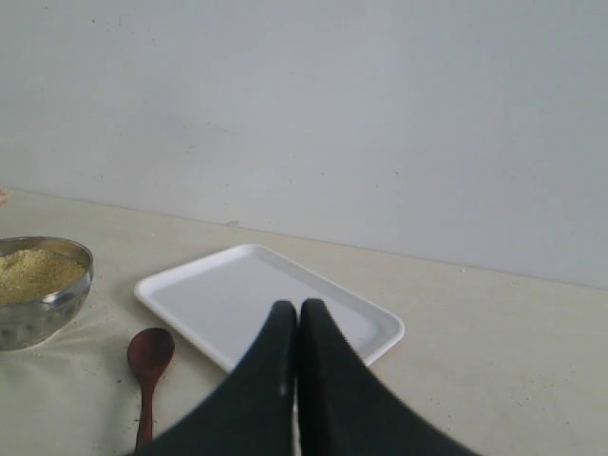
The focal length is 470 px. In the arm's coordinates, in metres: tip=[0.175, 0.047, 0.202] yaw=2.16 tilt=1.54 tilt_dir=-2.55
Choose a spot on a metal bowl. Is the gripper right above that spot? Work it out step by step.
Metal bowl: pixel (28, 322)
Where the gripper would land: below the image
Offset right in the image ~ -0.212 m
Offset up in the image ~ 0.230 m
Image right, in the arm's axes = (cos(yaw), sin(yaw)) = (cos(2.16), sin(2.16)) = (-0.556, 0.831)
Image up, in the arm's axes = (-sin(yaw), cos(yaw)) = (-0.831, -0.556)
Move = offset right * image right + offset up * image up = -0.212 * (-0.556, 0.831) + 0.230 * (-0.831, -0.556) = (-0.073, -0.304) m
Goal = tip + move = (0.175, 0.047) + (-0.073, -0.304) = (0.102, -0.257) m
Distance to move = sqrt((-0.073)**2 + (-0.304)**2) = 0.313 m
Lined up (within 0.02 m)? 0.313 >= 0.02, so no
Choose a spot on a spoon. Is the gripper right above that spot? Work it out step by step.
Spoon: pixel (150, 349)
Where the gripper would land: below the image
Offset right in the image ~ -0.120 m
Offset up in the image ~ 0.252 m
Image right, in the arm's axes = (cos(yaw), sin(yaw)) = (cos(2.16), sin(2.16)) = (-0.556, 0.831)
Image up, in the arm's axes = (-sin(yaw), cos(yaw)) = (-0.831, -0.556)
Move = offset right * image right + offset up * image up = -0.120 * (-0.556, 0.831) + 0.252 * (-0.831, -0.556) = (-0.143, -0.240) m
Goal = tip + move = (0.175, 0.047) + (-0.143, -0.240) = (0.032, -0.193) m
Distance to move = sqrt((-0.143)**2 + (-0.240)**2) = 0.279 m
Lined up (within 0.02 m)? 0.279 >= 0.02, so no
